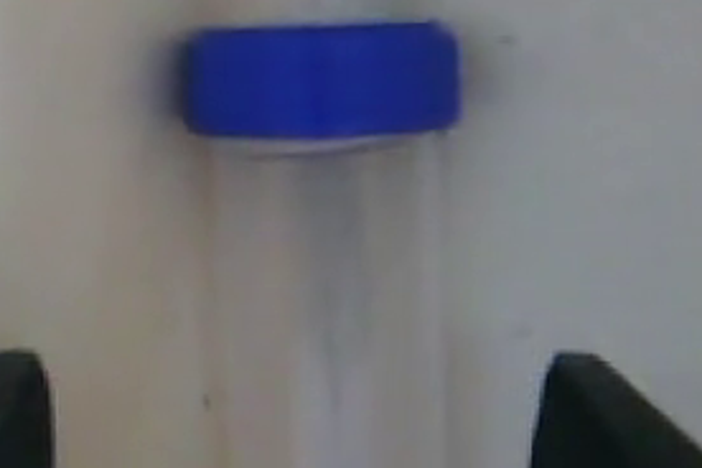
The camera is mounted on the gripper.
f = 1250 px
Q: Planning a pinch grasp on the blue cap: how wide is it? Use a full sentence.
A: Side to side, the width of the blue cap is about 0.012 meters.
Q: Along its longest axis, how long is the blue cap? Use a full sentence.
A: At full length, the blue cap measures close to 0.031 meters.
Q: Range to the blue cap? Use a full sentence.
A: The camera sees the blue cap at a depth of 0.133 meters.
